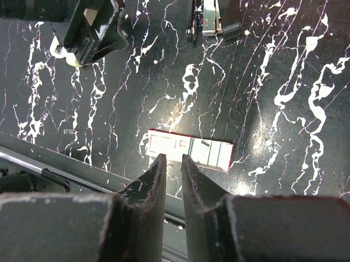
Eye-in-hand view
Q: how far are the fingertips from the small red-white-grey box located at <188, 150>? I estimate 16.4 centimeters.
